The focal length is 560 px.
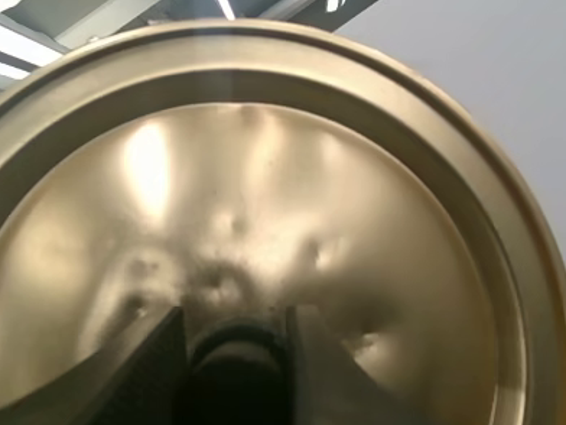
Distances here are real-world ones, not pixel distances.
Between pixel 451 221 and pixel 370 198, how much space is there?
22 mm

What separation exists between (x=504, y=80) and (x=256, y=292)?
1.021 feet

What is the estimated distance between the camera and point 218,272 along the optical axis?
0.141m

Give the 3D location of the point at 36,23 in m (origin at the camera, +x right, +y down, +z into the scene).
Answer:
(-1.193, -0.915, 2.690)

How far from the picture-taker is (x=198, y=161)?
142 mm

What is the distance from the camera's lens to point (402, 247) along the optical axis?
5.66 inches

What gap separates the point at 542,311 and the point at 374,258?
43mm

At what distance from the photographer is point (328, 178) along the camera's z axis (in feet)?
0.472

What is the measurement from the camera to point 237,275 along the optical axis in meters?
0.141

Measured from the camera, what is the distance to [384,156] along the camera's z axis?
0.145 m

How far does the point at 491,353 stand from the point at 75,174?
11.6cm

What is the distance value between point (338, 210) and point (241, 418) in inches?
2.18

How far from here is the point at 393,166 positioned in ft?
0.477

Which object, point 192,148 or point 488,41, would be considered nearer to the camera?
point 192,148

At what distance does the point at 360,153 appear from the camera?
145 millimetres

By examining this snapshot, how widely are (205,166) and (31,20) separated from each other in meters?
2.913

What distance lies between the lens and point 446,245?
145mm

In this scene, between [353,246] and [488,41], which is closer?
[353,246]

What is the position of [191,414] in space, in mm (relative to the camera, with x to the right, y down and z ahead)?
(-19, 41, 117)

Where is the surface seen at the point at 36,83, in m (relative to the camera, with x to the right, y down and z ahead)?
(-0.059, -0.031, 0.133)

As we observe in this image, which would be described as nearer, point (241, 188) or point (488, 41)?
point (241, 188)
